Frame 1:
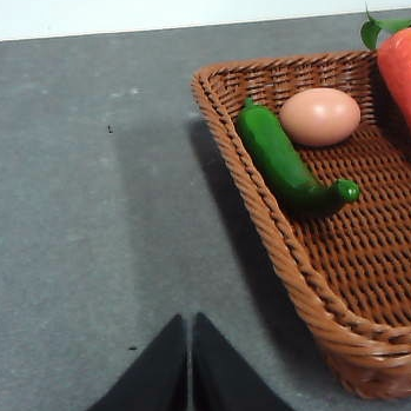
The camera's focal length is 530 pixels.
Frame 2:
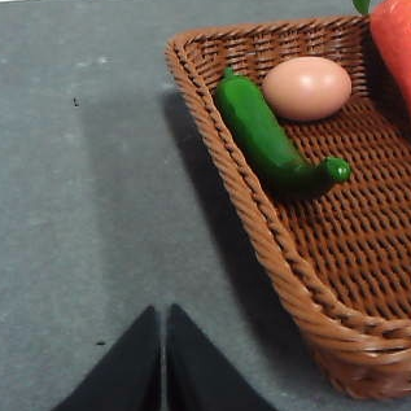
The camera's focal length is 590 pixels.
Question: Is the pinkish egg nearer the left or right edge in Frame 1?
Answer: right

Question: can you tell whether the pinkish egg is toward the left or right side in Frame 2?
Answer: right

